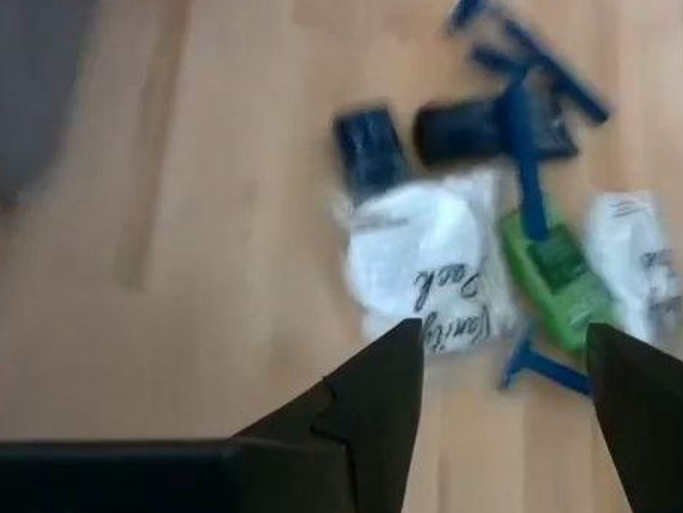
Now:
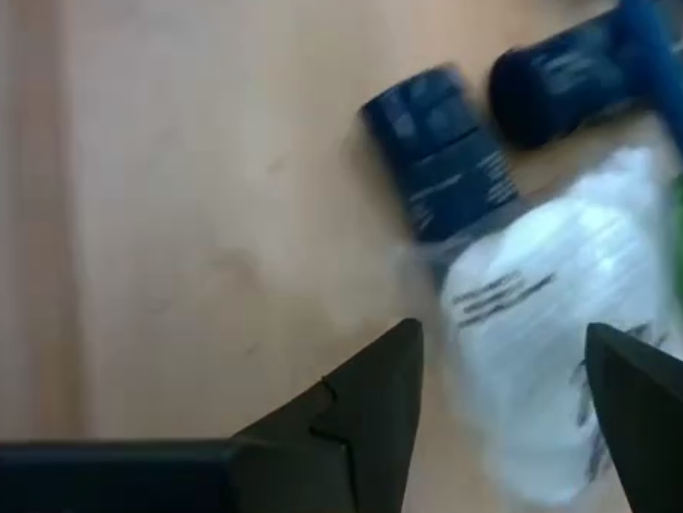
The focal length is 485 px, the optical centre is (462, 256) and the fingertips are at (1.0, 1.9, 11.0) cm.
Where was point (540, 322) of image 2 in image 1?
[398, 244]
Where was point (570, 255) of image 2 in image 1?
[423, 213]
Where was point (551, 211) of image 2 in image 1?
[420, 189]
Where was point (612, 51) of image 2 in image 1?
[495, 118]
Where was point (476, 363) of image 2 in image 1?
[355, 253]
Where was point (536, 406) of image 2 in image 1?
[392, 292]
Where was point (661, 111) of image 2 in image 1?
[514, 156]
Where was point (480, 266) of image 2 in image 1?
[370, 206]
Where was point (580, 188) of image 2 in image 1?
[443, 182]
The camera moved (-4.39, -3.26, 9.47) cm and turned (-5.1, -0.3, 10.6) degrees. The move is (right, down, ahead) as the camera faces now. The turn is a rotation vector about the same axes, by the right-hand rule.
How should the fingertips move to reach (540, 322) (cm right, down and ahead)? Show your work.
Match in image 1: (398, 244)
Lens distortion: small
Without the rotation = (398, 244) rotated by (5.1, 0.3, -10.6) degrees = (395, 213)
Parallax in x = 395 - 540 = -145 px
Pixels from centre = 395 - 462 = -67 px
Depth = (focal length * move right - pixels from centre * move ahead) / parallax = (485 * (-4.39) - (-67) * 9.47) / (-145) = (-2129.15 - (-634.49)) / (-145) = -1494.66 / (-145) = 10.3 cm
Right of the camera = (x - centre x) * depth / focal length = (540 - 462) * 10.3 / 485 = 1.7 cm
Down from the camera = (y - centre y) * depth / focal length = (322 - 256) * 10.3 / 485 = 1.4 cm
Offset = (right, down, depth) - fingertips = (1.7, 1.4, 10.3) - (1.0, 1.9, 11.0) = (0.7, -0.5, -0.7) cm
If I closed now, would that point be between the fingertips? yes
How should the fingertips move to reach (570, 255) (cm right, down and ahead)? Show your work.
Match in image 1: (423, 213)
Lens distortion: small
Without the rotation = (423, 213) rotated by (5.1, 0.3, -10.6) degrees = (414, 177)
Parallax in x = 414 - 570 = -156 px
Pixels from centre = 414 - 462 = -48 px
Depth = (focal length * move right - pixels from centre * move ahead) / parallax = (485 * (-4.39) - (-48) * 9.47) / (-156) = (-2129.15 - (-454.56)) / (-156) = -1674.59 / (-156) = 10.7 cm
Right of the camera = (x - centre x) * depth / focal length = (570 - 462) * 10.7 / 485 = 2.4 cm
Down from the camera = (y - centre y) * depth / focal length = (255 - 256) * 10.7 / 485 = 0.0 cm
Offset = (right, down, depth) - fingertips = (2.4, 0.0, 10.7) - (1.0, 1.9, 11.0) = (1.4, -1.9, -0.3) cm
If I closed now, would that point be between the fingertips? no
